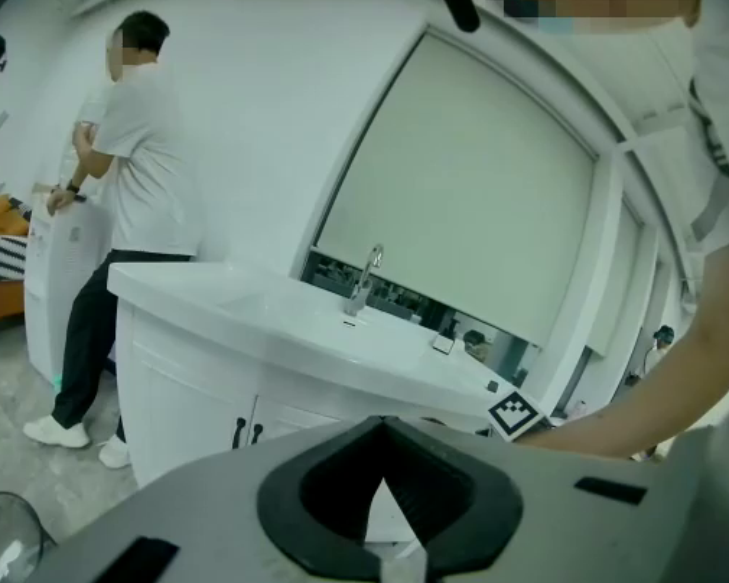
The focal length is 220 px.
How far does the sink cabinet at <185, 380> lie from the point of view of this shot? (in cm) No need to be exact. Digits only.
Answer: 33
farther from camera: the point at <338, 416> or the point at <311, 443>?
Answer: point at <338, 416>
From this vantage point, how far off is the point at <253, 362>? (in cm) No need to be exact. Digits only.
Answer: 34
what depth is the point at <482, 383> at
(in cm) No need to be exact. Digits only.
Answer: 52
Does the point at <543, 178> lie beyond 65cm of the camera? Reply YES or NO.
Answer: YES.
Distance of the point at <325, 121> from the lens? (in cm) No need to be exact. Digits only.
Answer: 73
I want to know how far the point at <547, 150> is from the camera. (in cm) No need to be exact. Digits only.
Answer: 99
